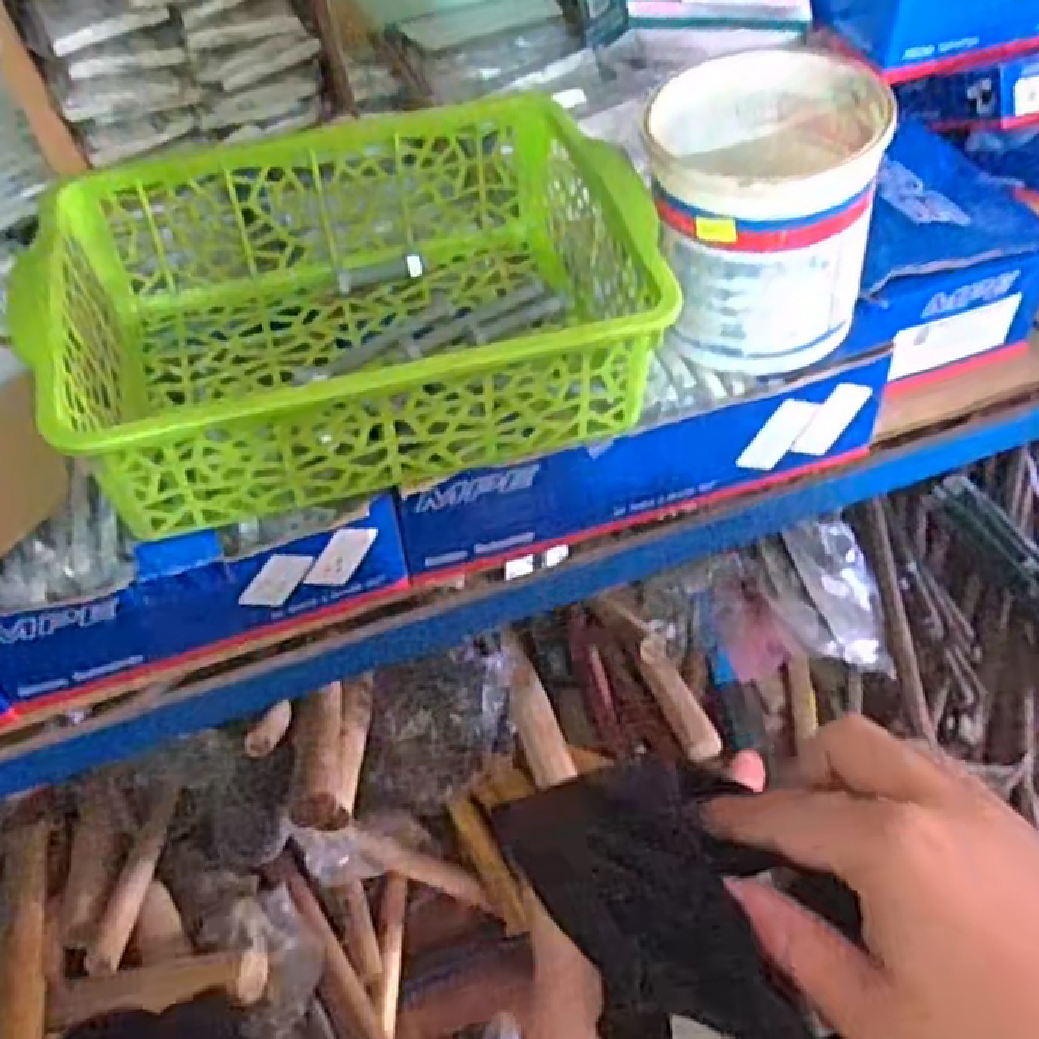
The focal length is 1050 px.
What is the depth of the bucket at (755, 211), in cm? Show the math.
Edges: (769, 48), (769, 376)
True span ≈ 17.7 cm
Span in pixels = 376 − 48 = 328 px
Distance from the camera = focal length × true span / span in pixels = 1050 × 17.7 / 328 = 56.7 cm
